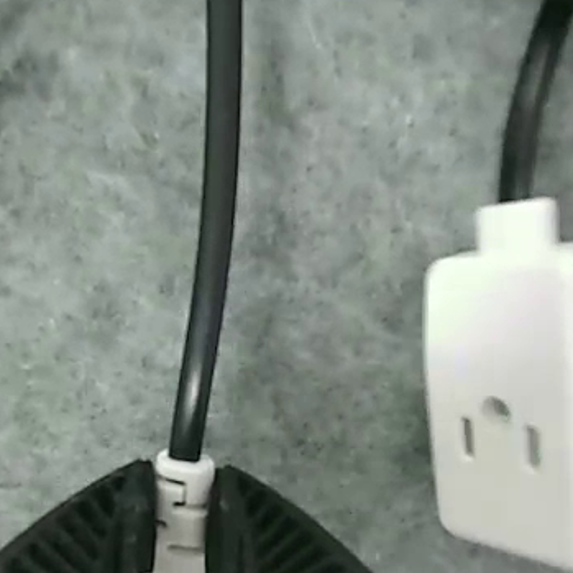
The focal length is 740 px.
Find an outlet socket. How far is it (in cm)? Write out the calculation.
Position in the image: (539, 406)
Edges: (532, 199), (546, 562)
Size in the image = √((546 - 532)² + (562 - 199)²) = 363 px
Actual size ≈ 6.0 cm
Distance = focal length × actual size / size in the image = 740 × 6.0 / 363 = 12.2 cm
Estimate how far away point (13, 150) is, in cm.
13.2
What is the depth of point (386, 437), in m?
0.145
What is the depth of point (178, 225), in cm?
13.6
